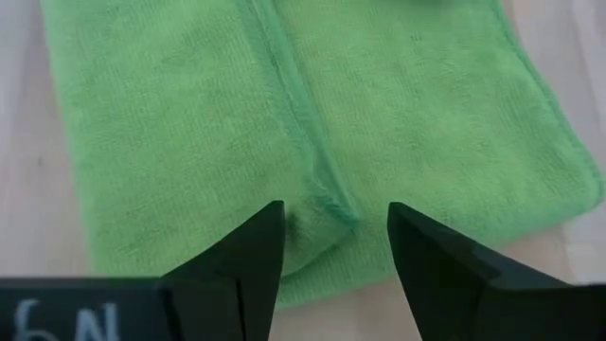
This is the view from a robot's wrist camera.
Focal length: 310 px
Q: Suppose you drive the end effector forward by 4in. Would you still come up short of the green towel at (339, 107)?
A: No.
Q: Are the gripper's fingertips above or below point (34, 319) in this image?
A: Above.
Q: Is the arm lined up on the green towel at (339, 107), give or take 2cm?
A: No.
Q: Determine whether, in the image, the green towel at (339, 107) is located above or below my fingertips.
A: Above.
